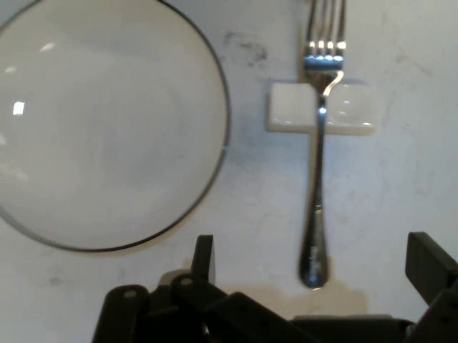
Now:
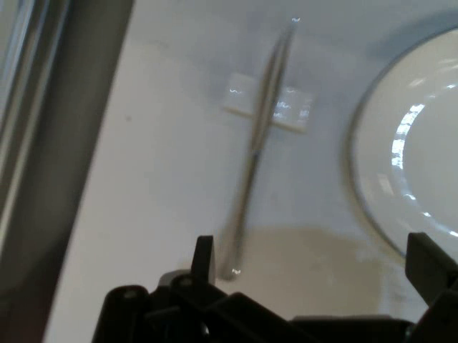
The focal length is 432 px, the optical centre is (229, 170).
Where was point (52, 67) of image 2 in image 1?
out of view
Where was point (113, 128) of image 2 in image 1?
out of view
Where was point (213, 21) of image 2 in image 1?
out of view
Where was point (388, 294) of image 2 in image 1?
[41, 282]
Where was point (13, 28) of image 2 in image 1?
out of view
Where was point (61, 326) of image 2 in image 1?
out of view
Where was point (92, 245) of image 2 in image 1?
out of view
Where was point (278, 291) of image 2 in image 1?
out of view
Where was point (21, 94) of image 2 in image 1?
out of view
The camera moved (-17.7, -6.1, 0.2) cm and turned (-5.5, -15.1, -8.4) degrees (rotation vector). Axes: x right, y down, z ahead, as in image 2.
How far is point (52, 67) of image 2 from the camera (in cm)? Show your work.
Match in image 1: out of view, so can't triangulate
Depth ≈ 51.7 cm
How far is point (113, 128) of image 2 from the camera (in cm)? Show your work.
Match in image 1: out of view, so can't triangulate
Depth ≈ 42.2 cm
